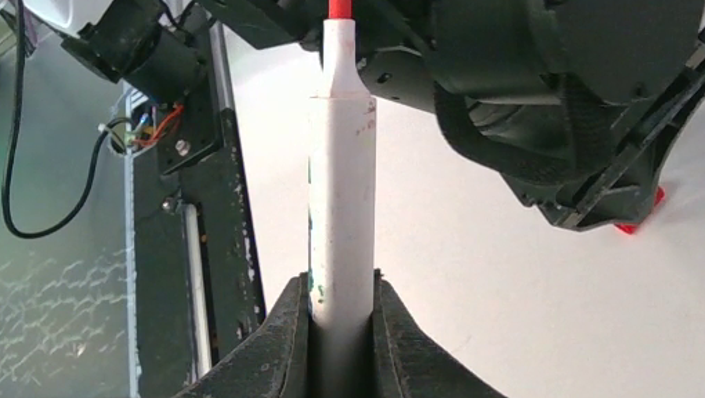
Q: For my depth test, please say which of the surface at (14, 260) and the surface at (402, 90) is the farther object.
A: The surface at (14, 260)
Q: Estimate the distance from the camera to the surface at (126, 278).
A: 0.522 m
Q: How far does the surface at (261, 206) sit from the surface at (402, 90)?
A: 0.295 m
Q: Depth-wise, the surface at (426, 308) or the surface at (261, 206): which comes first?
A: The surface at (426, 308)
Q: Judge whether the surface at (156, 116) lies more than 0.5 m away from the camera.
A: Yes
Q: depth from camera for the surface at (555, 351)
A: 0.328 m
